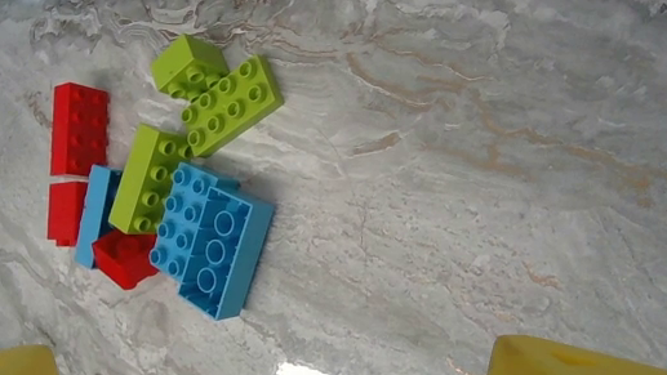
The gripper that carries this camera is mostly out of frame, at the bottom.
Input: Tell me how much farther the gripper must advance to line up with the red brick at 81,128.
Output: 25.8 cm.
Input: What is the lateral distance, with direction, from the gripper tips to the red brick at 81,128?
Output: 12.8 cm to the left.
